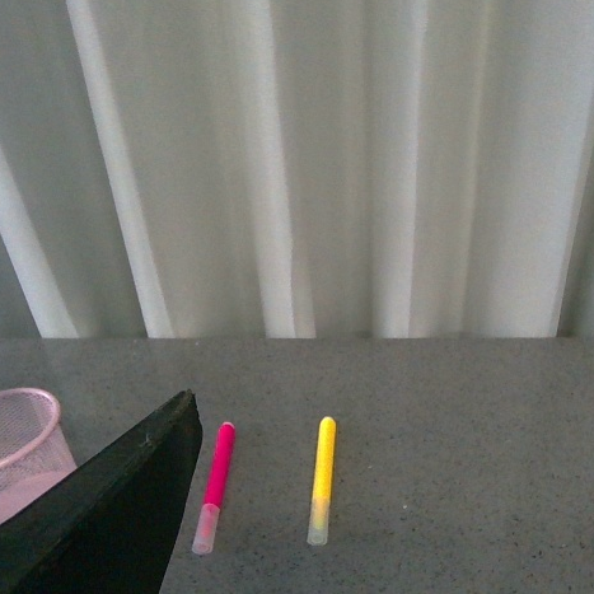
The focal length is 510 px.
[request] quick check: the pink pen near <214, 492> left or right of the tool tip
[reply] Looks like left.
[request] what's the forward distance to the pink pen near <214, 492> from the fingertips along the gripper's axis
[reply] It's 207 millimetres.
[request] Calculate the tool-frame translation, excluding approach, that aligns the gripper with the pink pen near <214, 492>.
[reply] Move 129 millimetres left and 286 millimetres down.
